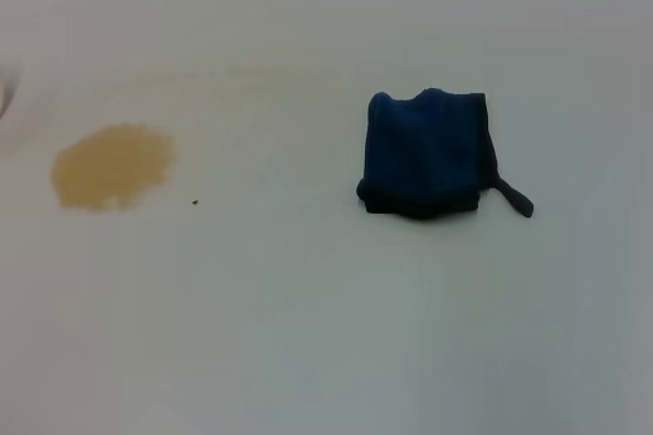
Turning the picture a quarter turn counterclockwise, is the stain at 112,165 then below or above the rag at 424,152? -> Below.
To widen the gap between the rag at 424,152 and the stain at 112,165 by moving only the rag at 424,152, should it be shoved left or right in the image? -> Right.
